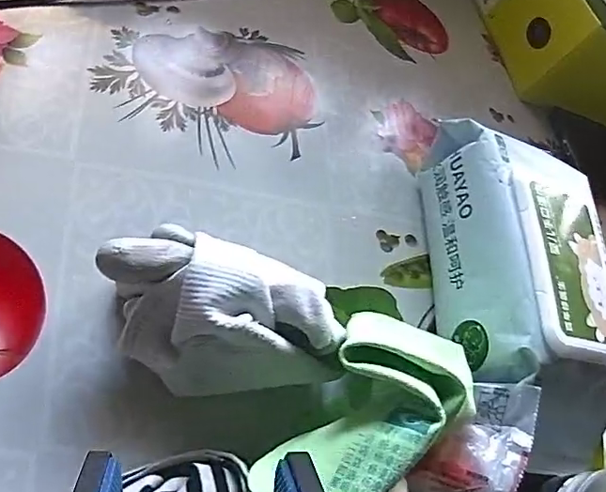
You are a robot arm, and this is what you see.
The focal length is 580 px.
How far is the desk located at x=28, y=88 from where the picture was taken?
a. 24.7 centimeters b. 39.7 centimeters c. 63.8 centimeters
a
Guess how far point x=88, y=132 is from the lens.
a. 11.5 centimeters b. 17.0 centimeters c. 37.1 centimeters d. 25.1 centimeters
d
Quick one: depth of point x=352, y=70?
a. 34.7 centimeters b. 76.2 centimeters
a
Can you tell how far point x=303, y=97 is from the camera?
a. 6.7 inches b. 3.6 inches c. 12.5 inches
c
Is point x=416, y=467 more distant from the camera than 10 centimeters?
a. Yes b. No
a
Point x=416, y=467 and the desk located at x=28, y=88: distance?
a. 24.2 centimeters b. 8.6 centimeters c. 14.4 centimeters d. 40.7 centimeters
a
